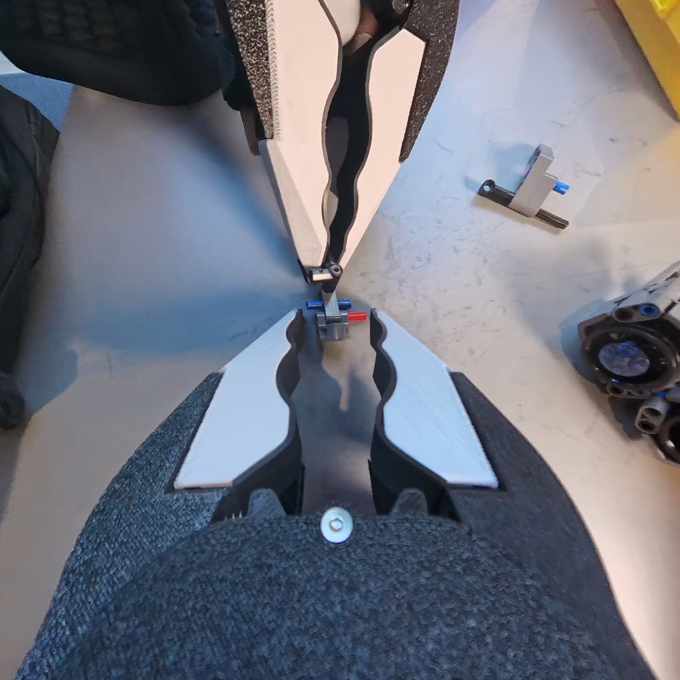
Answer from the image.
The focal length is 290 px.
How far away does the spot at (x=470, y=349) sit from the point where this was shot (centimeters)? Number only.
15.2
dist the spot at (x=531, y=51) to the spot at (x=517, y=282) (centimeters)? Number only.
18.7
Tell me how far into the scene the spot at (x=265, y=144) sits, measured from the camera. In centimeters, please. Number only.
10.5
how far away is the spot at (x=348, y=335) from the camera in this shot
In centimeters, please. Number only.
15.0
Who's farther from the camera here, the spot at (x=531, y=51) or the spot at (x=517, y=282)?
spot at (x=531, y=51)
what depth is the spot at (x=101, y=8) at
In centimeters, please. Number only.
18.8
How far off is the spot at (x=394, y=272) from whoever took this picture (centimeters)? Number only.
16.4
